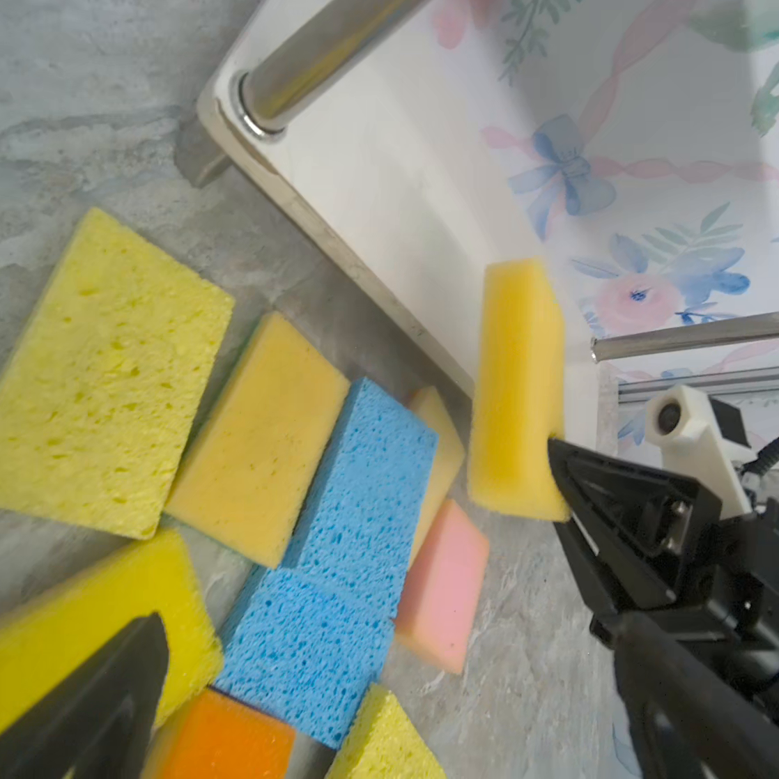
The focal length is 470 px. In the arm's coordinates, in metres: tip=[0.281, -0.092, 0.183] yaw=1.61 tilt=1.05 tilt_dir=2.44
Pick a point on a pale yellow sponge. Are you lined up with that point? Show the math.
Pale yellow sponge: pixel (76, 437)
Where the gripper would land, going straight down: (91, 565)
Error right in the picture ≈ -0.012 m
Error up in the picture ≈ 0.049 m
Picture right, in the arm's axes = (cos(yaw), sin(yaw)) = (cos(1.61), sin(1.61)) = (-0.039, 0.999)
Picture up, in the arm's axes = (-sin(yaw), cos(yaw)) = (-0.999, -0.039)
Move = error right × picture right + error up × picture up = -0.012 × (-0.039, 0.999) + 0.049 × (-0.999, -0.039) = (-0.048, -0.014) m
Target = tip + move = (0.281, -0.092) + (-0.048, -0.014) = (0.233, -0.106) m
Distance to move = √((-0.048)² + (-0.014)²) = 0.050 m
Lined up (within 0.02 m)? 0.050 ≥ 0.02, so no
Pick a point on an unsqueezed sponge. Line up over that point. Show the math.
Unsqueezed sponge: pixel (304, 646)
Where the gripper would land, going straight down: (91, 565)
Error right in the picture ≈ 0.116 m
Error up in the picture ≈ -0.054 m
Picture right, in the arm's axes = (cos(yaw), sin(yaw)) = (cos(1.61), sin(1.61)) = (-0.039, 0.999)
Picture up, in the arm's axes = (-sin(yaw), cos(yaw)) = (-0.999, -0.039)
Move = error right × picture right + error up × picture up = 0.116 × (-0.039, 0.999) + (-0.054) × (-0.999, -0.039) = (0.049, 0.118) m
Target = tip + move = (0.281, -0.092) + (0.049, 0.118) = (0.330, 0.026) m
Distance to move = √(0.049² + 0.118²) = 0.128 m
Already lined up (within 0.02 m)? 0.128 ≥ 0.02, so no
